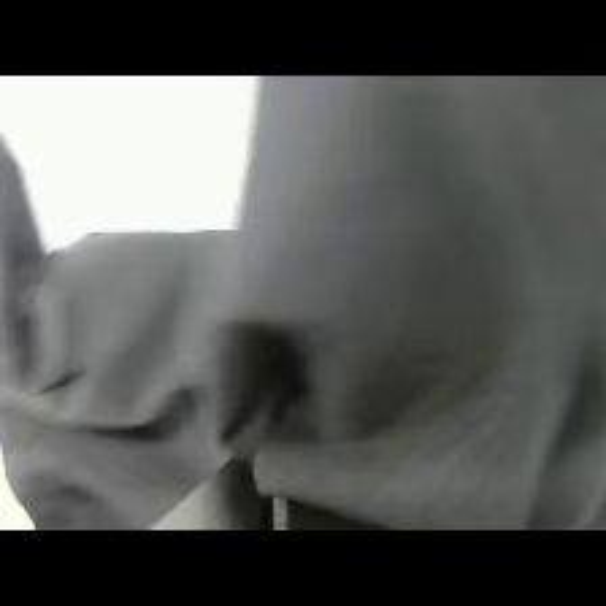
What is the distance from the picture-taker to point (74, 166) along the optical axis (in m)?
0.342

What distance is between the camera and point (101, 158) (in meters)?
0.322

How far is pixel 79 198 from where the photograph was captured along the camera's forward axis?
0.345 m

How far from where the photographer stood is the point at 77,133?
1.091 ft

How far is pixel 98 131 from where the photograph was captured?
31.8cm

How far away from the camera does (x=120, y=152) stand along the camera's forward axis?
310 millimetres

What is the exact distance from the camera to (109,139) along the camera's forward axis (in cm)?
31.4
